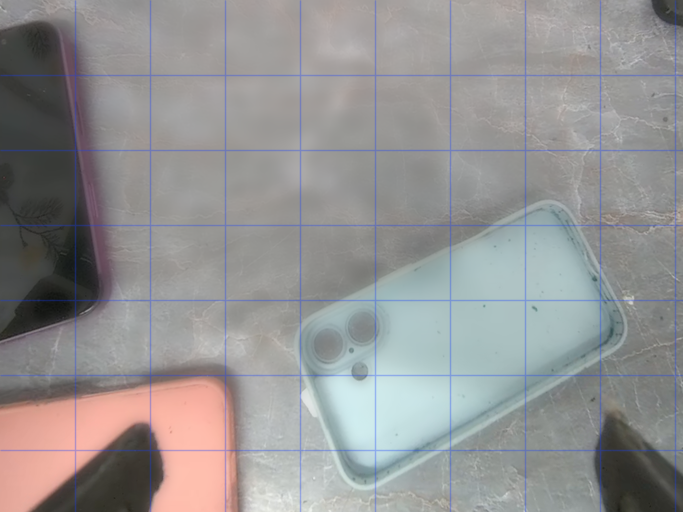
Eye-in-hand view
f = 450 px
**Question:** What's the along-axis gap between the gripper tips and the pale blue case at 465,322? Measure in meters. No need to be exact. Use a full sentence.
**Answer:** Along the tool axis, the pale blue case at 465,322 sits beyond the tool tip by 0.11 metres.

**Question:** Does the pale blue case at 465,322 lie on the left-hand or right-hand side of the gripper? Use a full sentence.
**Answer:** Relative to the gripper, the pale blue case at 465,322 is on the right.

